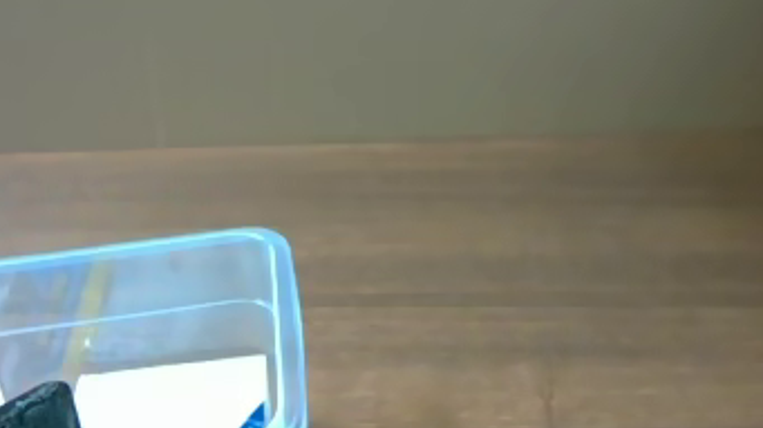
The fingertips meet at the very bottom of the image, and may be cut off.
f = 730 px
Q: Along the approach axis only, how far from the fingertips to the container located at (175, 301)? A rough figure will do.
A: About 20 centimeters.
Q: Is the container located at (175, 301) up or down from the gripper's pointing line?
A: Down.
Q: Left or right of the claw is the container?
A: Left!
